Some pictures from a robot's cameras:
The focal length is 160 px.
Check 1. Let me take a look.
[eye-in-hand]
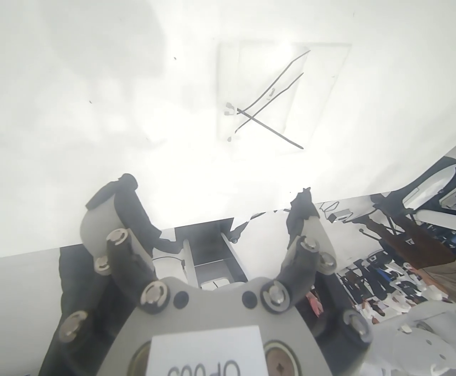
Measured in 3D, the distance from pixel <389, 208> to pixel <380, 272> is 3622 millimetres.
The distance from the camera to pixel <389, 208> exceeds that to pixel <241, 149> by 1572 millimetres.
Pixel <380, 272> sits 3986 millimetres from the camera.
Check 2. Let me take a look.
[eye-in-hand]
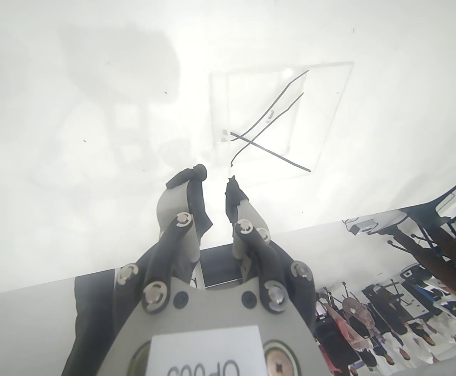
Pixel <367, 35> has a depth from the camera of 140 millimetres.
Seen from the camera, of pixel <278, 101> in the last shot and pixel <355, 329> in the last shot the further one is pixel <355, 329> in the last shot.
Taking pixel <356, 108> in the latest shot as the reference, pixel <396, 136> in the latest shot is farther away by 43 millimetres.
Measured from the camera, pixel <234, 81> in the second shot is 136 millimetres away.
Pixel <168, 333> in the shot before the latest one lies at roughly 49 millimetres from the camera.
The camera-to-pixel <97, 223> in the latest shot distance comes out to 183 millimetres.
